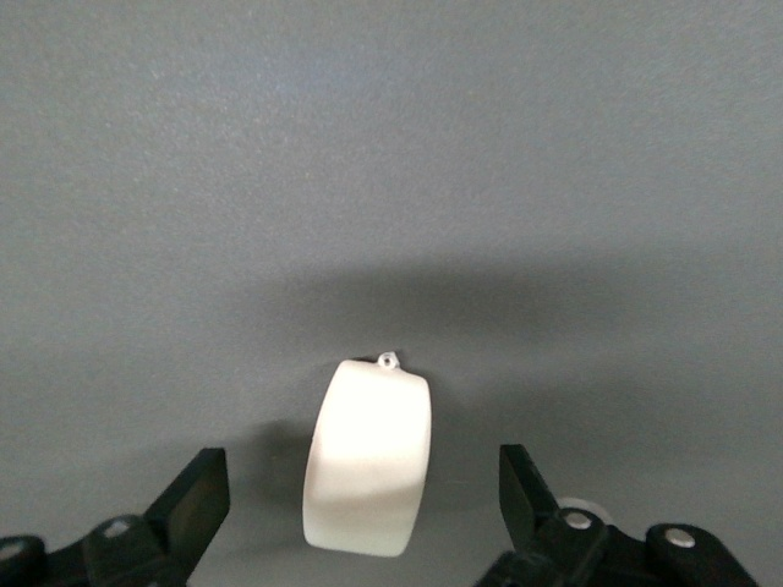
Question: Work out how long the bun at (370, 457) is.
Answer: About 6.7 cm, I think.

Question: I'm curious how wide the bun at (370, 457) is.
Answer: Around 3.7 cm, I'd say.

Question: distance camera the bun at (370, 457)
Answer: Maybe 14.5 cm.

